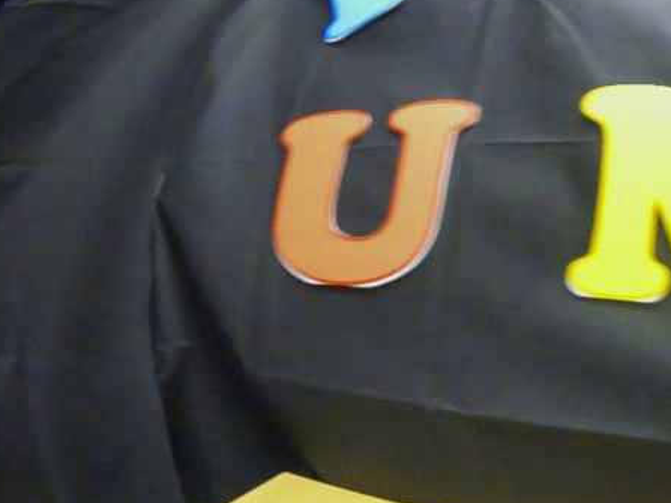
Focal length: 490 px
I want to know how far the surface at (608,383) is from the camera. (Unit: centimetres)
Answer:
Approximately 40.7 cm.
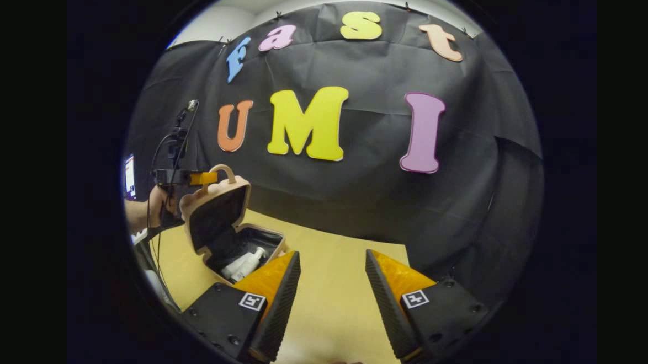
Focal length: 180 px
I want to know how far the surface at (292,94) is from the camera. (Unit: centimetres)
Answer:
Approximately 66.5 cm.
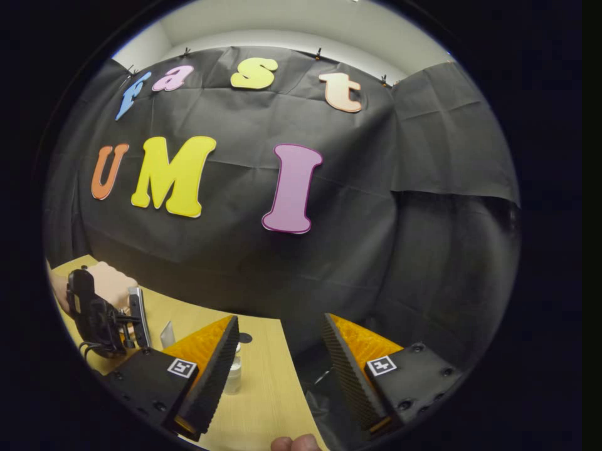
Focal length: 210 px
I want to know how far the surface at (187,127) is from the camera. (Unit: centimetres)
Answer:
Approximately 58.1 cm.
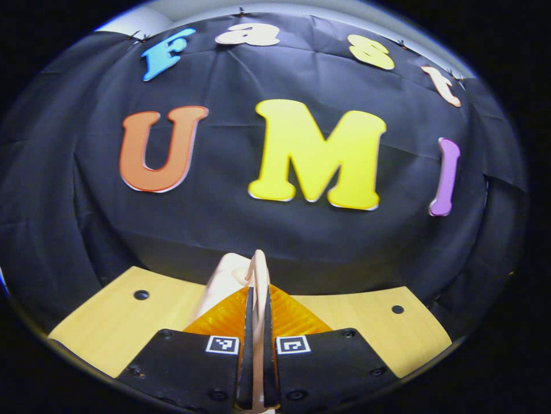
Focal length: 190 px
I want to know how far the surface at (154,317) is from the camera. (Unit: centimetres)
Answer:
Approximately 30.3 cm.
